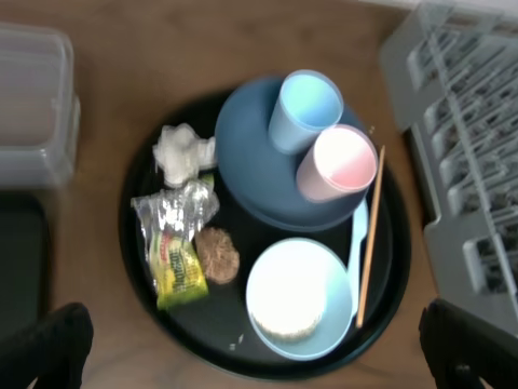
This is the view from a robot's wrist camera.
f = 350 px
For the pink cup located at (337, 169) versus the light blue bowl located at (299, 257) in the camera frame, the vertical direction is up.
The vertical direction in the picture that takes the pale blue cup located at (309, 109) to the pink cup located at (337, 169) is down.
